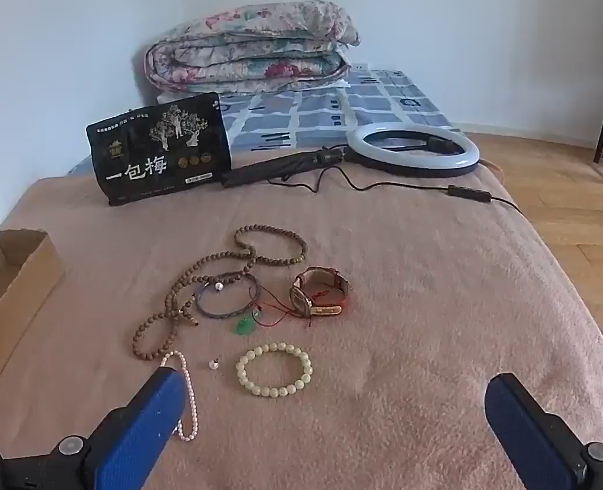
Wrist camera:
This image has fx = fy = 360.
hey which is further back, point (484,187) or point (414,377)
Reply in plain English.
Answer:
Point (484,187) is more distant.
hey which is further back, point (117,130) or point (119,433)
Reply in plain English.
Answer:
Point (117,130) is more distant.
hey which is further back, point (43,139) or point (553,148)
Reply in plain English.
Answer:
Point (553,148) is more distant.
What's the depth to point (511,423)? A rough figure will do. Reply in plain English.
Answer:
Estimated at 0.08 metres.
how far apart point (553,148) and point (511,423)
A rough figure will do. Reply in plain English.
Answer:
Somewhere around 2.02 metres.
